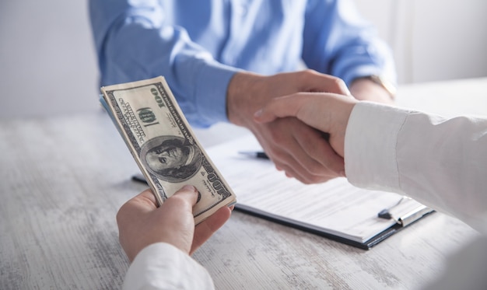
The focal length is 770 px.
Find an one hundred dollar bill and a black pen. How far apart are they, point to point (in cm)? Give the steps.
One hundred dollar bill: at (166, 143), depth ≈ 80.2 cm
Black pen: at (256, 154), depth ≈ 101.1 cm
Offset in the image plane ≈ 9.9 cm
Depth offset = 101.1 - 80.2 = 20.9 cm
Total distance = sqrt(offset in the image plane^2 + depth offset^2) = sqrt(9.9^2 + 20.9^2) = 23.1 cm
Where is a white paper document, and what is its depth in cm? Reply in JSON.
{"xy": [302, 197], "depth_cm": 87.1}
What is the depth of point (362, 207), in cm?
83.7
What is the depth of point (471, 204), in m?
0.72
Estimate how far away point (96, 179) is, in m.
0.96
